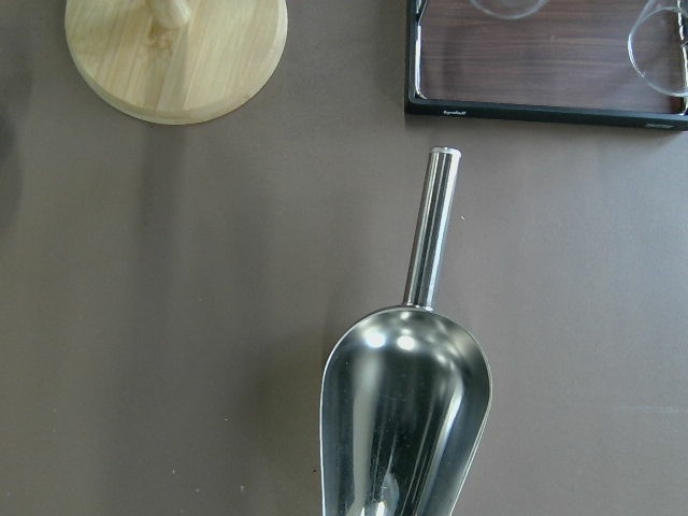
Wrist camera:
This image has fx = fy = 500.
Give the 3D distance separating the spot at pixel column 62, row 421 and the spot at pixel column 292, row 163. Answer in millimetres. 219 millimetres
What distance separates the spot at pixel column 225, row 443 from the camera? Answer in millimetres. 311 millimetres
What distance separates the spot at pixel column 663, row 407 from the camera? Answer in millimetres. 328 millimetres
